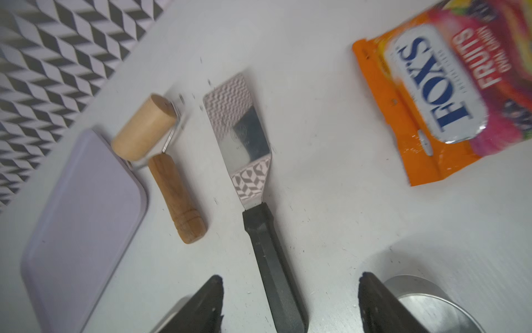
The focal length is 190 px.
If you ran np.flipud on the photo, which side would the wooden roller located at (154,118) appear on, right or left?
Left.

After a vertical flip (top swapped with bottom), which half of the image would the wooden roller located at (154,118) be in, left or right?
Left.

